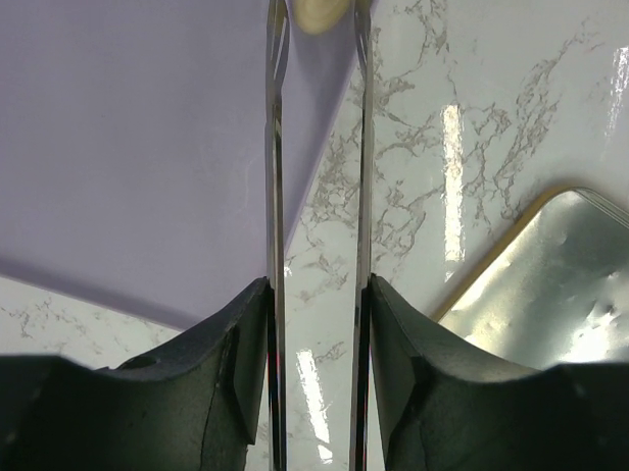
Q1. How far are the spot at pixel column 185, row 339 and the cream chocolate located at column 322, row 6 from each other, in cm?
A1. roughly 17.7cm

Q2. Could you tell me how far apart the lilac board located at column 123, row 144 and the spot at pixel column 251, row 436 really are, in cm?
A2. About 19.9cm apart.

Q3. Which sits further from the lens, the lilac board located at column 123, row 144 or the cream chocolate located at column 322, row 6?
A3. The lilac board, I'd say.

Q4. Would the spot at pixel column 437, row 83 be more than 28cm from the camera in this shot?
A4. no

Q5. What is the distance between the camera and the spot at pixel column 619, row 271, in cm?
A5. Looks like 25.8cm.

